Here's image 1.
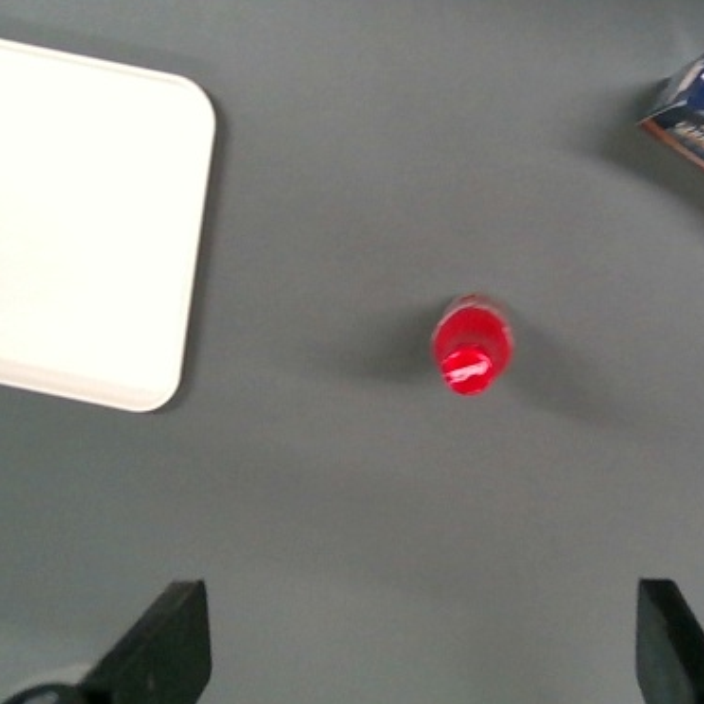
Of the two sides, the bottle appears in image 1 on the right.
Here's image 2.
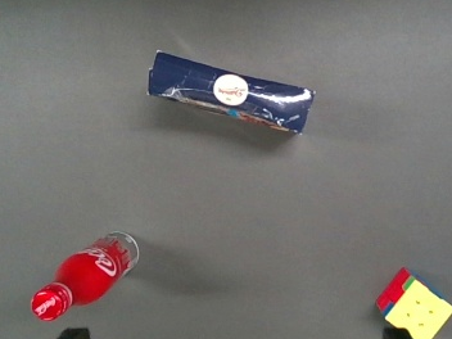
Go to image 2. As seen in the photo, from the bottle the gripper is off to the right.
